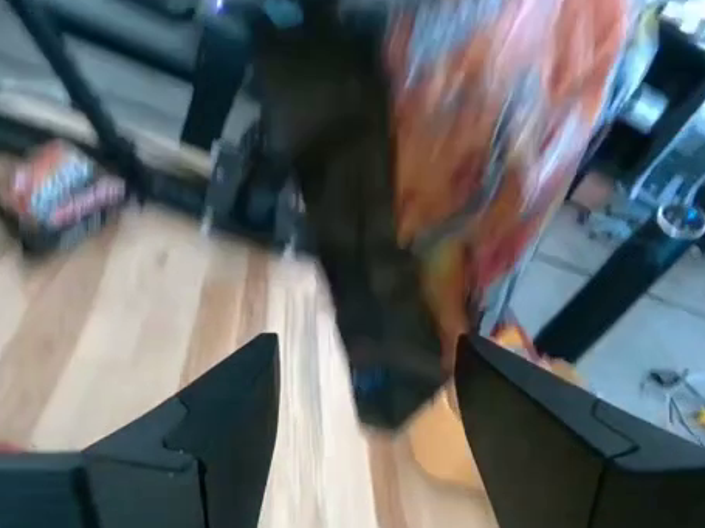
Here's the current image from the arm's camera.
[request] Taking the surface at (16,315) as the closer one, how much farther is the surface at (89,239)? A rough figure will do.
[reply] 4 inches
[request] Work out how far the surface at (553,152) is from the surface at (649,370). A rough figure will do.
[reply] 133 inches
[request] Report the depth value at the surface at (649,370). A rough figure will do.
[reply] 117 inches
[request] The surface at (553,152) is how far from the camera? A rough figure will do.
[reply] 4 inches
